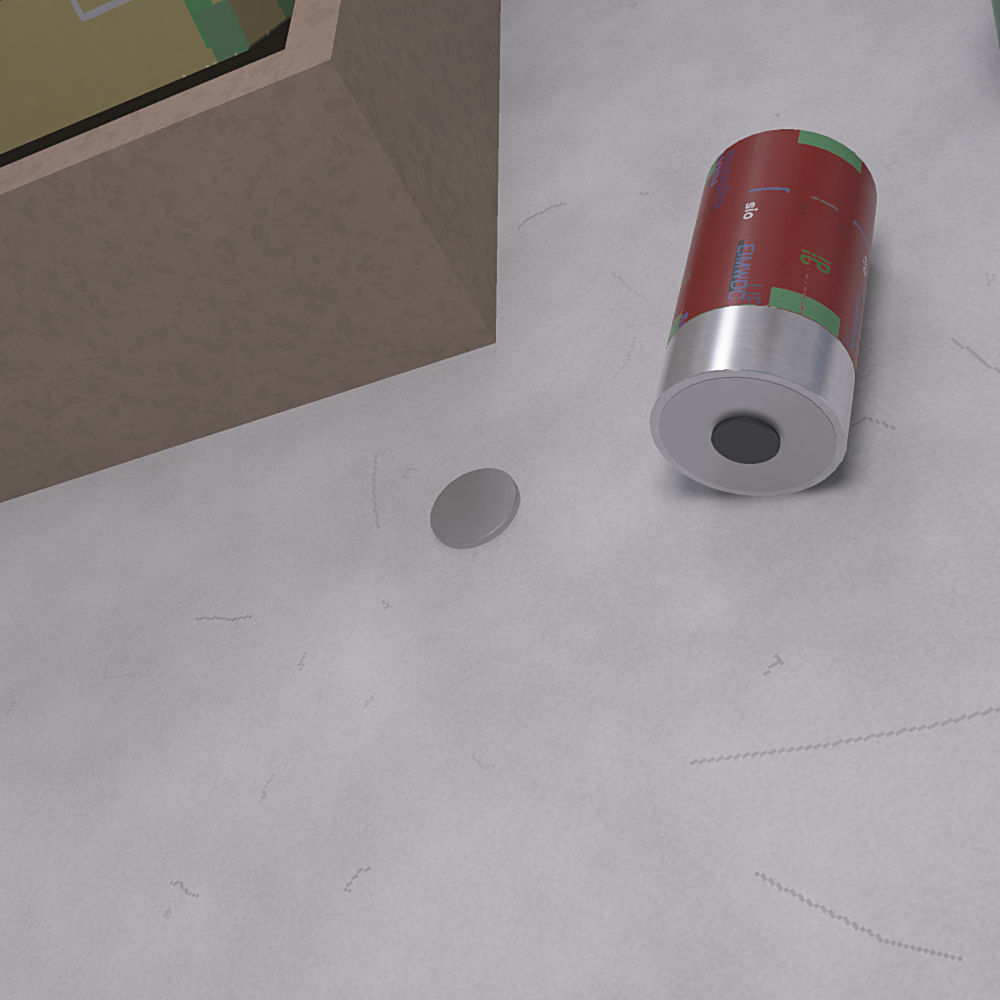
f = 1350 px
(1) Is it the case that the coin at 475,508 lies farther from the camera than the battery at 769,317?
Solution: Yes
(2) Compute the depth of point 368,849 in camera coordinates. Reply in plain English.
Solution: 22.7cm.
(3) Find the depth of point 595,537. Reply in plain English.
Solution: Maybe 25.0cm.
(4) Give me the depth of point 95,364. Reply in plain English.
Solution: Somewhere near 30.4cm.
(5) Point 841,275 is how far from the camera? Reply in plain English.
Solution: I'd estimate 23.2cm.
(6) How far is point 202,77 from where the picture was taken? Reply in plain English.
Solution: Looks like 44.3cm.
(7) Work out how far point 669,435 is from the camera's viewpoint. Reply in plain English.
Solution: Around 23.2cm.
(8) Let me know whether point 684,766 is farther from the camera than 10cm.
Solution: Yes
